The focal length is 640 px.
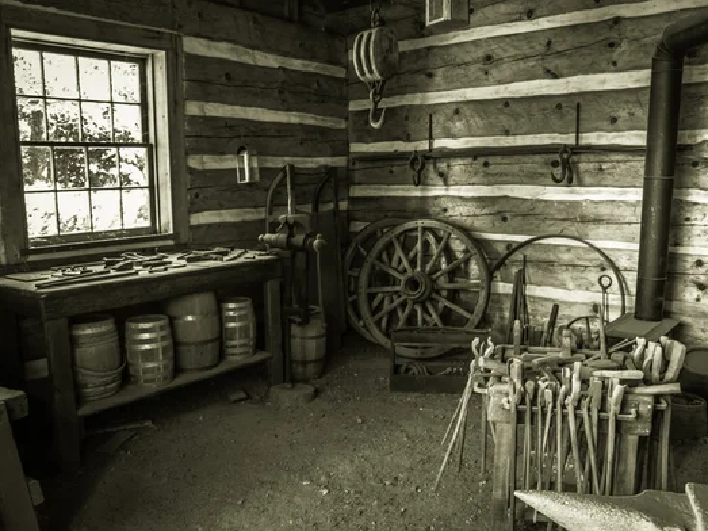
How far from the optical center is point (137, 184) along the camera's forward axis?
5.22 m

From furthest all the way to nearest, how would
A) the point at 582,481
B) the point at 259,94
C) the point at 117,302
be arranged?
1. the point at 259,94
2. the point at 117,302
3. the point at 582,481

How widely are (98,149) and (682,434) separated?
470 cm

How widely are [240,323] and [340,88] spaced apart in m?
3.06

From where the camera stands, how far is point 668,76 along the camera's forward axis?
4.52m

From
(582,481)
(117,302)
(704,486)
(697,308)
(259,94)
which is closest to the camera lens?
(704,486)

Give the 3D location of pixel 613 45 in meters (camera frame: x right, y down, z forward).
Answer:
(2.08, -1.76, 5.13)

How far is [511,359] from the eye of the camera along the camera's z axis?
3.03 meters

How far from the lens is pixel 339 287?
658cm

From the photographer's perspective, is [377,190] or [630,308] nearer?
[630,308]

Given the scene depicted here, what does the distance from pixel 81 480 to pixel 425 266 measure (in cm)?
366

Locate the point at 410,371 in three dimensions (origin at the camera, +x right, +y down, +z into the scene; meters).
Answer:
(0.49, 0.92, 5.52)

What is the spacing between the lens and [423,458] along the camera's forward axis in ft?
13.6

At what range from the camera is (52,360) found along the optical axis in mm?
3832

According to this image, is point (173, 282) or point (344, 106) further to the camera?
point (344, 106)

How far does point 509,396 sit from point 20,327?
11.3ft

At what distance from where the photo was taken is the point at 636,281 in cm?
493

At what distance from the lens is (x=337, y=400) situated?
5.14 m

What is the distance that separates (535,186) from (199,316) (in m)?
3.12

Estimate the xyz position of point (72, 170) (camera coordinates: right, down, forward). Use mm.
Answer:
(-2098, -711, 4768)

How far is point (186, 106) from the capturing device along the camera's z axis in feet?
17.4

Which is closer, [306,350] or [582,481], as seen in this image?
[582,481]

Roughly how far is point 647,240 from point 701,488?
3.49 m
